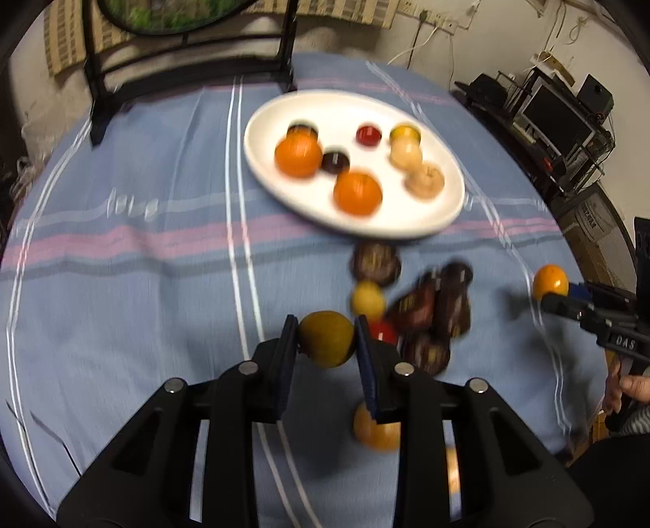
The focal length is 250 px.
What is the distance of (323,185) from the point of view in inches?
9.65

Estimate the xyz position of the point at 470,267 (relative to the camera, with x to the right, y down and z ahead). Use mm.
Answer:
(140, 9, 211)

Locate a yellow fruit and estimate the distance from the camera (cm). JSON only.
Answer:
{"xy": [326, 338], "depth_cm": 10.3}

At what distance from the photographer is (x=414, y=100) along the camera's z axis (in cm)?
39.6

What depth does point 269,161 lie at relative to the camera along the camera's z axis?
0.790ft

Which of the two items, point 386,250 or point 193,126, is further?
point 193,126

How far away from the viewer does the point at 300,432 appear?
13.8 cm

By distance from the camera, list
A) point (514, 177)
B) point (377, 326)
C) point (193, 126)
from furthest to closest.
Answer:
point (514, 177), point (193, 126), point (377, 326)

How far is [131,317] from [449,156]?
0.389 metres

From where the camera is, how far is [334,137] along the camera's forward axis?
11.49 inches

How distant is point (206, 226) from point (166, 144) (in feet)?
0.497

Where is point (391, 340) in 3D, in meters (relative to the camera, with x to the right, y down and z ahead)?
(0.046, 0.057, 0.162)

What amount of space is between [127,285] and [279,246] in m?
0.138

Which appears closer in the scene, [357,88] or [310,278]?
[310,278]

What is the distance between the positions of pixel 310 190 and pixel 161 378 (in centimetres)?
20.9

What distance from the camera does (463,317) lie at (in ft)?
0.487

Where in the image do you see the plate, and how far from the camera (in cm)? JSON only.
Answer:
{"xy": [260, 171], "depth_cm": 20.0}

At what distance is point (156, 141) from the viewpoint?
0.245 m

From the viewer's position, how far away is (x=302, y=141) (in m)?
0.214
